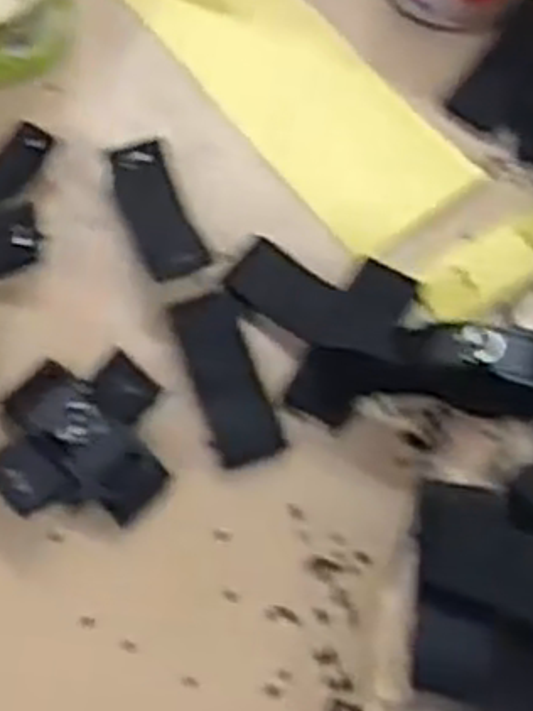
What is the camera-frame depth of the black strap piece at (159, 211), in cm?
45.5
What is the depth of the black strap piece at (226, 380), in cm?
42.1
